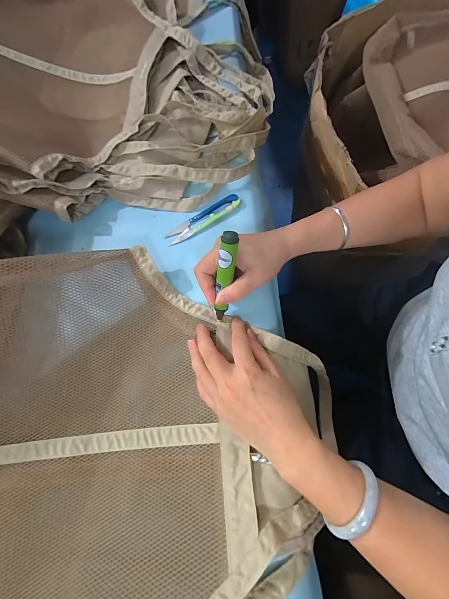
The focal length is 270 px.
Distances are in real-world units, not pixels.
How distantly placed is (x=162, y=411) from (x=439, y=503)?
373 mm

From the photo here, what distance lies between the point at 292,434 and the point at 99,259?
29.3cm

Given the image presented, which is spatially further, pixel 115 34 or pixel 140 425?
pixel 115 34

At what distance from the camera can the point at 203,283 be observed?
0.309 metres

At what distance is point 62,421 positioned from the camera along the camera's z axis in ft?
1.095

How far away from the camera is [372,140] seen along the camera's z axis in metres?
0.593

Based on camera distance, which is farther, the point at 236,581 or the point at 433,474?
the point at 433,474

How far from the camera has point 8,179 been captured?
1.271 feet

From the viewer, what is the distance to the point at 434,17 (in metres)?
0.514

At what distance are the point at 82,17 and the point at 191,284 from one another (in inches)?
21.51

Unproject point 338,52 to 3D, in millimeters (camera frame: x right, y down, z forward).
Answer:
(248, -534, 568)

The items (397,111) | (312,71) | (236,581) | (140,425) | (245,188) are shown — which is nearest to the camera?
(236,581)

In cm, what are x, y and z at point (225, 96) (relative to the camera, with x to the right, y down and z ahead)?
(0.4, -34.0, 45.0)

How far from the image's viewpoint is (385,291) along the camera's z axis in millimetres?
476

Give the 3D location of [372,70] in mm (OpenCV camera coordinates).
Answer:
(288, -443, 506)

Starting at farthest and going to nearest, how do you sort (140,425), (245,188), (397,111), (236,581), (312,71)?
(312,71) > (397,111) > (245,188) > (140,425) > (236,581)

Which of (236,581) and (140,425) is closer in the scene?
(236,581)

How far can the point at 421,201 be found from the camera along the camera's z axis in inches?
12.08

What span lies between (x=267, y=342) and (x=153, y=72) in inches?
18.46

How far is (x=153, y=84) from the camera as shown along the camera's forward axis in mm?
440

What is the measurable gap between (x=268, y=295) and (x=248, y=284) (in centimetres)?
6.3

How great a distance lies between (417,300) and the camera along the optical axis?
1.336ft

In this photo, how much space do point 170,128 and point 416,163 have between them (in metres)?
0.396
